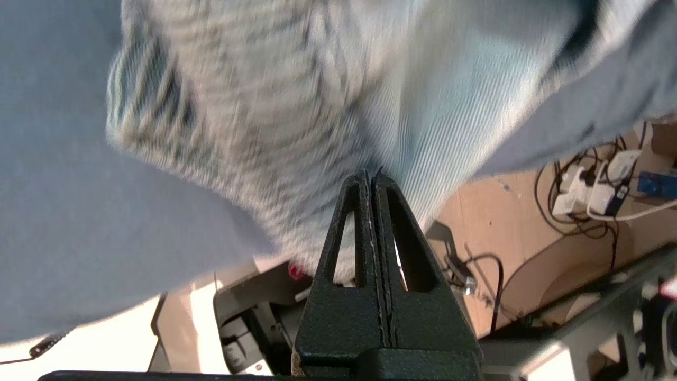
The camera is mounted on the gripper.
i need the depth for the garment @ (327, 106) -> 136 millimeters
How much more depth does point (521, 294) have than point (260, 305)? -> 509 millimeters
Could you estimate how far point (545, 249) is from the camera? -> 1060 millimeters
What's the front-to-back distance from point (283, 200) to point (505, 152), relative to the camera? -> 83 millimeters
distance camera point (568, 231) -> 1079 millimeters
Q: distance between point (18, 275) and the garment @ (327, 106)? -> 148 millimeters
